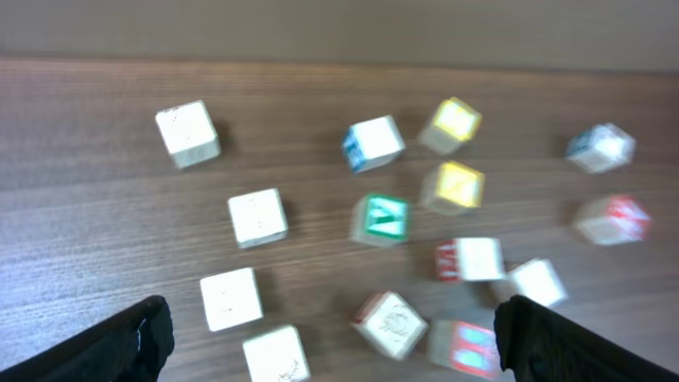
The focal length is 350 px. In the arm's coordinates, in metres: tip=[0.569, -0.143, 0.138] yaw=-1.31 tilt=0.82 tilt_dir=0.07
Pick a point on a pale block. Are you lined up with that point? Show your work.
Pale block: pixel (258, 213)
Spot straight below the gripper: (292, 314)
Error right in the picture ≈ -0.027 m
Error up in the picture ≈ 0.060 m
Picture right, in the arm's axes = (cos(yaw), sin(yaw)) = (cos(-1.31), sin(-1.31)) = (0.258, -0.966)
Picture up, in the arm's axes = (-sin(yaw), cos(yaw)) = (0.966, 0.258)
Move = error right × picture right + error up × picture up = -0.027 × (0.258, -0.966) + 0.060 × (0.966, 0.258) = (0.051, 0.042) m
Goal = tip + move = (0.569, -0.143) + (0.051, 0.042) = (0.620, -0.101) m
Length of the move = √(0.051² + 0.042²) = 0.066 m
Lined up (within 0.02 m)? 0.066 ≥ 0.02, so no
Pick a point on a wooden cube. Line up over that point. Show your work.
Wooden cube: pixel (185, 122)
Spot straight below the gripper: (292, 314)
Error right in the picture ≈ -0.080 m
Error up in the picture ≈ 0.118 m
Picture right, in the arm's axes = (cos(yaw), sin(yaw)) = (cos(-1.31), sin(-1.31)) = (0.258, -0.966)
Picture up, in the arm's axes = (-sin(yaw), cos(yaw)) = (0.966, 0.258)
Move = error right × picture right + error up × picture up = -0.080 × (0.258, -0.966) + 0.118 × (0.966, 0.258) = (0.093, 0.108) m
Goal = tip + move = (0.569, -0.143) + (0.093, 0.108) = (0.662, -0.035) m
Length of the move = √(0.093² + 0.108²) = 0.143 m
Already lined up (within 0.02 m)? 0.143 ≥ 0.02, so no
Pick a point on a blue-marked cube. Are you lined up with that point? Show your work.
Blue-marked cube: pixel (373, 144)
Spot straight below the gripper: (292, 314)
Error right in the picture ≈ 0.050 m
Error up in the picture ≈ 0.118 m
Picture right, in the arm's axes = (cos(yaw), sin(yaw)) = (cos(-1.31), sin(-1.31)) = (0.258, -0.966)
Picture up, in the arm's axes = (-sin(yaw), cos(yaw)) = (0.966, 0.258)
Move = error right × picture right + error up × picture up = 0.050 × (0.258, -0.966) + 0.118 × (0.966, 0.258) = (0.127, -0.018) m
Goal = tip + move = (0.569, -0.143) + (0.127, -0.018) = (0.696, -0.161) m
Length of the move = √(0.127² + (-0.018)²) = 0.128 m
Lined up (within 0.02 m)? 0.128 ≥ 0.02, so no
